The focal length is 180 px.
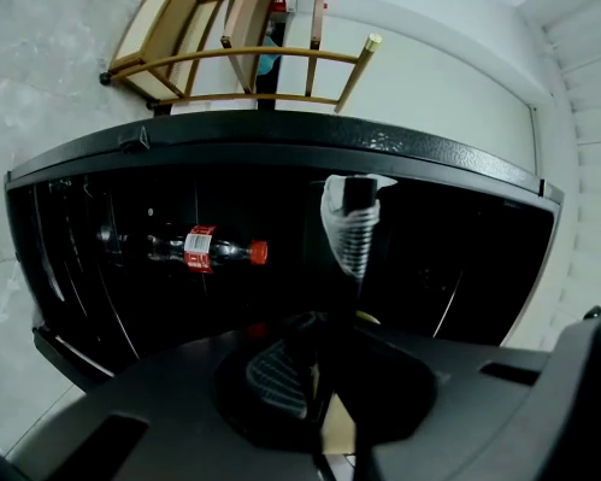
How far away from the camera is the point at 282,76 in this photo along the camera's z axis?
0.672 metres

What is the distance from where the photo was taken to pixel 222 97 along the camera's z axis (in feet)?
1.717

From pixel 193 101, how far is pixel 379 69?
0.906 m

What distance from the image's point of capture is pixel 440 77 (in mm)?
628

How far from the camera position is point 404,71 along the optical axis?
0.641 metres

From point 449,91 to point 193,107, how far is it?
4.388ft

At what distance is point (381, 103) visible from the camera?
0.694 metres

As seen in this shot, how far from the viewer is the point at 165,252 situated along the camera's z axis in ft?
0.685

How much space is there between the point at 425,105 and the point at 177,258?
119.5cm

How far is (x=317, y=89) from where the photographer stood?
0.687 meters

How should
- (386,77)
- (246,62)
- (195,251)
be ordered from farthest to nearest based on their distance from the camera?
(386,77) → (246,62) → (195,251)

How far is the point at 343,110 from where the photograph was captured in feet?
2.333

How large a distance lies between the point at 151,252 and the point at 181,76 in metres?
0.797

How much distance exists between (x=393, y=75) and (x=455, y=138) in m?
0.496

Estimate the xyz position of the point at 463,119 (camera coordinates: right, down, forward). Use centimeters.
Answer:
(93.8, -69.0, 68.1)

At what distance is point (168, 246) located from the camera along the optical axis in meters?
0.208

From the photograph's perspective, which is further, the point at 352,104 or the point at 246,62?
the point at 352,104

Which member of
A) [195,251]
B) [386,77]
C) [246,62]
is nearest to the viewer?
[195,251]

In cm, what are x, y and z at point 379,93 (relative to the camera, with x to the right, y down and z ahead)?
(38.3, -72.7, 68.1)

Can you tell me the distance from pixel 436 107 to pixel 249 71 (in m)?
0.958

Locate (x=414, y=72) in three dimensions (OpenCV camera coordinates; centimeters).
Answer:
(61.1, -91.1, 63.7)

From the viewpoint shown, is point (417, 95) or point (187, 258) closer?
point (187, 258)

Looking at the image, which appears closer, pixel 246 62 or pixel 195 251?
pixel 195 251
